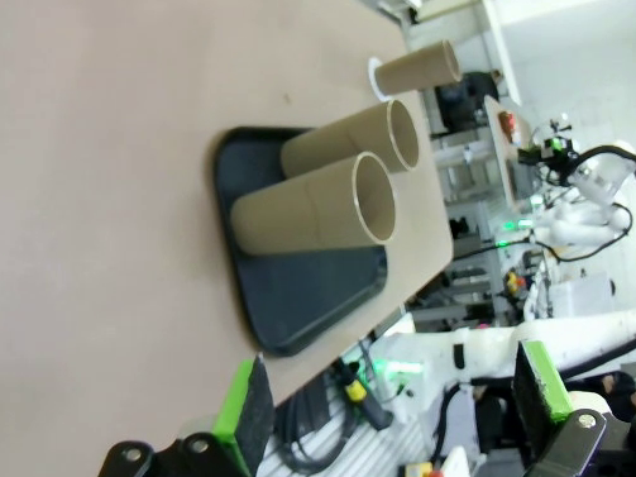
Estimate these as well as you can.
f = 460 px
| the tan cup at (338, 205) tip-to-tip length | 16.9 cm |
